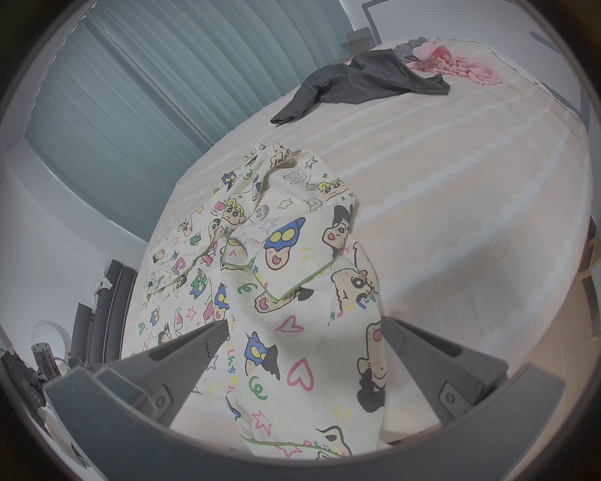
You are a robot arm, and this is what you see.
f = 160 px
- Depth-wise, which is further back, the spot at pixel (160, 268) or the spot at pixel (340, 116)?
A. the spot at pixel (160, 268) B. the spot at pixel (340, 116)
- A
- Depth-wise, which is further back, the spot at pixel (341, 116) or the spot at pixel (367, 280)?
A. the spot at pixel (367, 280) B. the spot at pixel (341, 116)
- B
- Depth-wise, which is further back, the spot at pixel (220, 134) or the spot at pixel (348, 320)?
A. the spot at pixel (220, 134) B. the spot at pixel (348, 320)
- A
